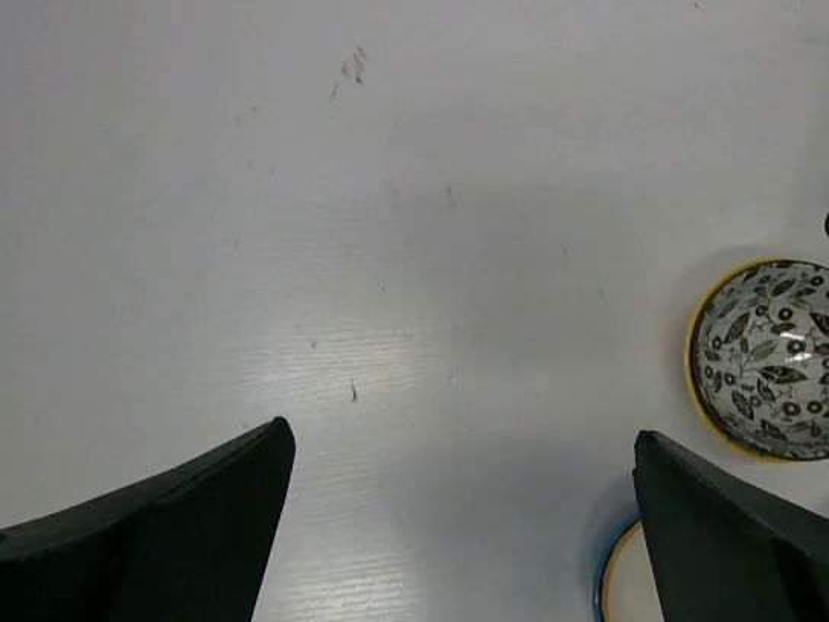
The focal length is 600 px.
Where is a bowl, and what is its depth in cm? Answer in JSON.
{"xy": [790, 354], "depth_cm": 38.5}
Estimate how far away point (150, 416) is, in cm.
36.8
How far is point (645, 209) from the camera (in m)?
0.407
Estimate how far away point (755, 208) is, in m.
0.416
